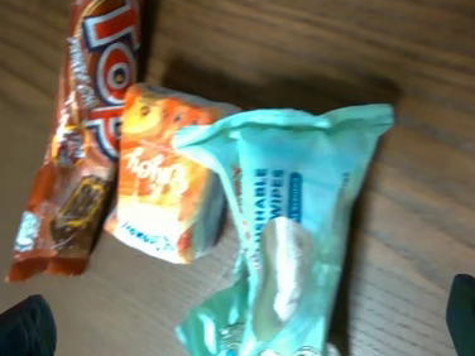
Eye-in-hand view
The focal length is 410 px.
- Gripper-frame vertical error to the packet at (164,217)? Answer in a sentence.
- It's 22 mm down.
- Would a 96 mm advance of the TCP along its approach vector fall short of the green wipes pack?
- no
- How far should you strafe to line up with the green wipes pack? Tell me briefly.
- 18 mm right or so.
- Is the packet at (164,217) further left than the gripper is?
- yes
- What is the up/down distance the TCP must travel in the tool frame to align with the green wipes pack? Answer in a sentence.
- Move 15 mm up.
